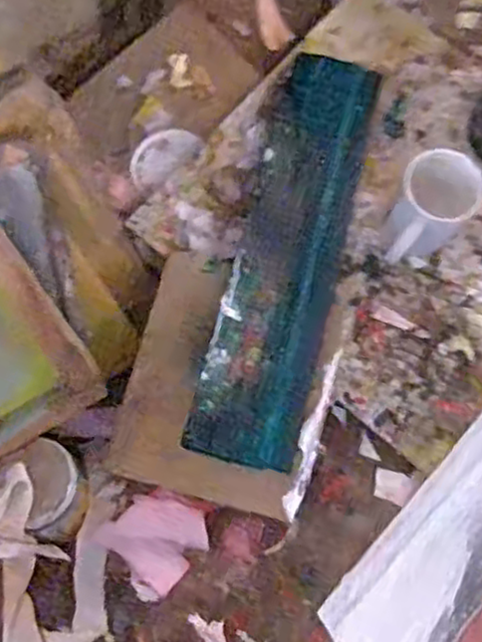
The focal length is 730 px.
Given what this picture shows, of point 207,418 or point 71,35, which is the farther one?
point 71,35

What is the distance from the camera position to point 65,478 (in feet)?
2.47

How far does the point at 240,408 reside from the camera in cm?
71.2

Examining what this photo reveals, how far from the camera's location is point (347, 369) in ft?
2.65

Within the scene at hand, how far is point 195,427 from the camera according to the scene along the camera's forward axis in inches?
27.63

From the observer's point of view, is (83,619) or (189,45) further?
(189,45)

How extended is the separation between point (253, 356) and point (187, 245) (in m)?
0.18

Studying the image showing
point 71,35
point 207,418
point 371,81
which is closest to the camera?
point 207,418

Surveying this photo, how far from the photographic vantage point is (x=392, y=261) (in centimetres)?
80.5

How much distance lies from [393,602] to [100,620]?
0.33 metres

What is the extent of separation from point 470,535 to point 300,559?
0.805 feet

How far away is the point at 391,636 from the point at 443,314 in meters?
0.40

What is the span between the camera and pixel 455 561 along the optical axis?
548 millimetres

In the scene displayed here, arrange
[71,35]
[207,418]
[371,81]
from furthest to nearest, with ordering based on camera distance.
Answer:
[71,35] > [371,81] > [207,418]

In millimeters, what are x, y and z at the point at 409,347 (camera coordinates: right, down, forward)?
(187, 33, 824)

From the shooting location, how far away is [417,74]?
3.076 feet

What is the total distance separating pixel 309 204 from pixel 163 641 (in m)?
0.49

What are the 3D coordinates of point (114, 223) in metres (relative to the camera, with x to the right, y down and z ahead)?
(-0.152, -0.113, 0.863)

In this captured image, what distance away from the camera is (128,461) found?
79.7 centimetres

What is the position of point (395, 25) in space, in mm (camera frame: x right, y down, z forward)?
(195, -373, 963)

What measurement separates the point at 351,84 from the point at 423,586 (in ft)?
2.03

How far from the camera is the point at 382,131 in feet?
2.97
